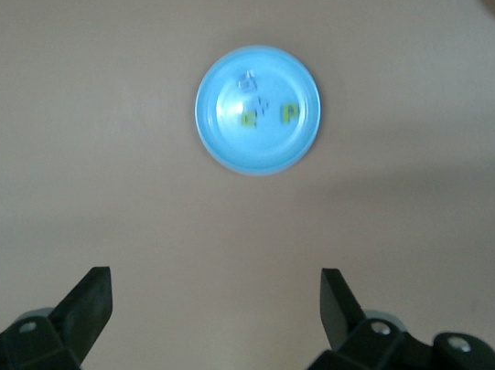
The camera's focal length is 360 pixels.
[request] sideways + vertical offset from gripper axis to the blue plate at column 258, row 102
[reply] right: 1.7 inches / up: 4.3 inches
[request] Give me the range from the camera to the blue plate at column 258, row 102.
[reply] 22.9 inches
